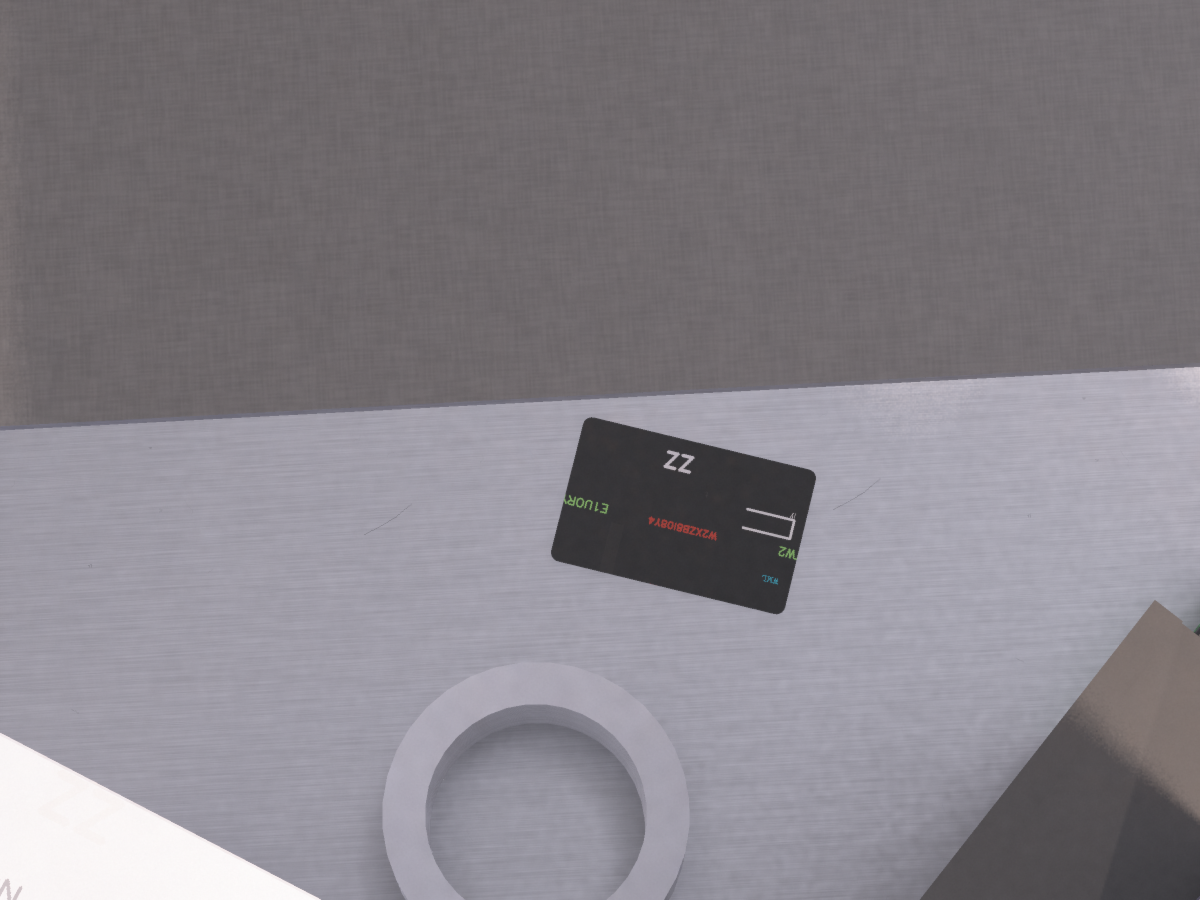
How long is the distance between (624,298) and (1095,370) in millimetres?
945

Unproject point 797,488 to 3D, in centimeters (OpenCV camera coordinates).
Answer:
(7.1, 1.4, 155.6)

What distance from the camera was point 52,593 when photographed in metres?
1.55

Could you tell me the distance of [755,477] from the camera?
155.7cm

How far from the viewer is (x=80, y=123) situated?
2515 mm

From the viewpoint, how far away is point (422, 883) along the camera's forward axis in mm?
1480

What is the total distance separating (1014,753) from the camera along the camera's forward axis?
1538mm

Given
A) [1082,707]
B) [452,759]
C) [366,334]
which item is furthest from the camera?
[366,334]

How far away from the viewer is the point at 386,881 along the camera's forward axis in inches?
60.17

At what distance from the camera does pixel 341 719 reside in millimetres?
1540

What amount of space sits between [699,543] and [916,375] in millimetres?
950

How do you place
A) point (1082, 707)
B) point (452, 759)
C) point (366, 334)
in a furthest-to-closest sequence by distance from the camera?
1. point (366, 334)
2. point (452, 759)
3. point (1082, 707)

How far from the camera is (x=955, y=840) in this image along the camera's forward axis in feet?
5.03

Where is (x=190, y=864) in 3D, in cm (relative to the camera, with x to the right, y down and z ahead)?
(-11.8, 11.9, 125.1)

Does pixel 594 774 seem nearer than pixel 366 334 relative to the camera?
Yes

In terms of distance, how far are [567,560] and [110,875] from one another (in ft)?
1.11

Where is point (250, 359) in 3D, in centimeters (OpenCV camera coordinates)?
(-20.0, -5.2, 248.8)

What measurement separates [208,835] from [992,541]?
29.8 cm

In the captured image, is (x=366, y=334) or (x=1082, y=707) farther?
(x=366, y=334)

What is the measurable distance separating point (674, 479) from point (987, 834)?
0.34m

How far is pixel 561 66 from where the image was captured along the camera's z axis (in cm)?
252.3

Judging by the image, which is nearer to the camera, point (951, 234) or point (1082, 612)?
point (1082, 612)

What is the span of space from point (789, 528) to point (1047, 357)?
959 millimetres
